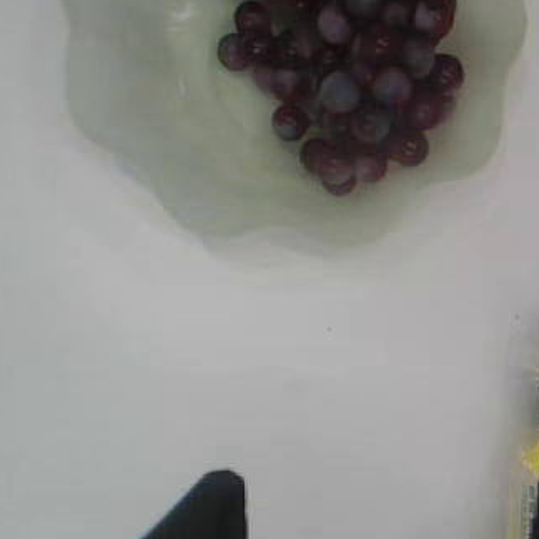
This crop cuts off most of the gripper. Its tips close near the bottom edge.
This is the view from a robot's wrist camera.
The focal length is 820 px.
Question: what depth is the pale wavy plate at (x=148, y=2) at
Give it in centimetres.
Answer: 41.9 centimeters

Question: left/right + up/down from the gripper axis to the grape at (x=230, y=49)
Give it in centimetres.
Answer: 8.0 centimeters left / 4.8 centimeters up

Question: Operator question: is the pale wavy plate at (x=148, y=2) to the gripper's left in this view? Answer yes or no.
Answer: yes

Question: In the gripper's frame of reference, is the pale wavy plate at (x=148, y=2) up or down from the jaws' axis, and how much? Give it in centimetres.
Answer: 6.9 centimeters up

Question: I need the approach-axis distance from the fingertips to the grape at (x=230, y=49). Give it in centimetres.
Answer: 34.1 centimeters

